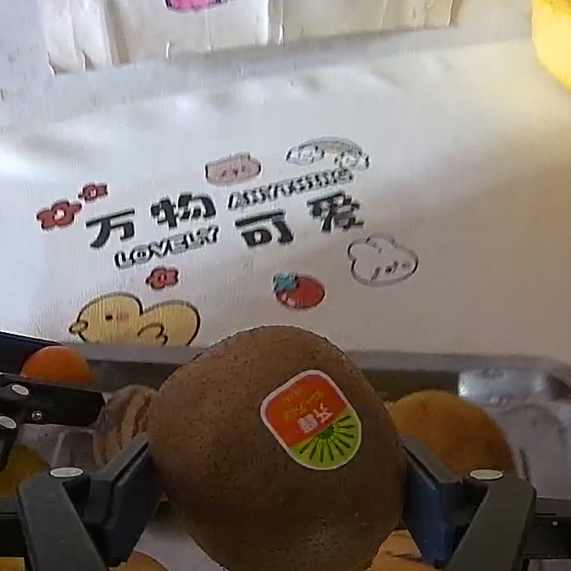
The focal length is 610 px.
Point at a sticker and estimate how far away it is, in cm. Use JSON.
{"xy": [313, 420], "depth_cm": 11.2}
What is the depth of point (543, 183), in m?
0.396
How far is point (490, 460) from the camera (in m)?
0.205
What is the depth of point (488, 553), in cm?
7.0
